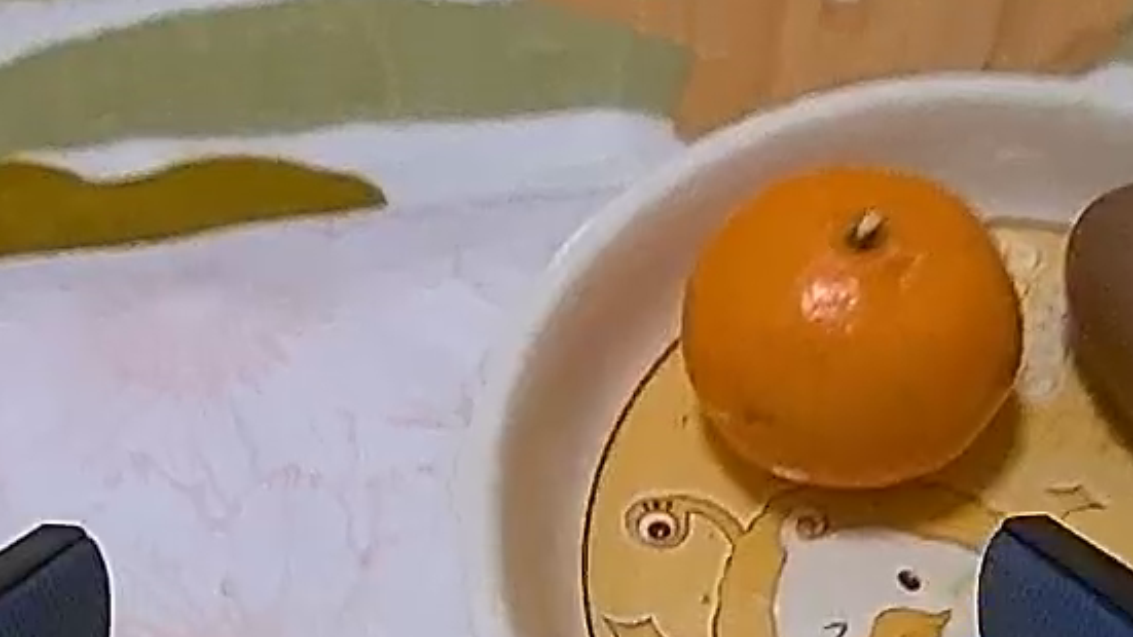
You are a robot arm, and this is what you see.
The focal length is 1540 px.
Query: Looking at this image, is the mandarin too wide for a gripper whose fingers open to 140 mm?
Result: no
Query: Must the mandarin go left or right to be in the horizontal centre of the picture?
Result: left
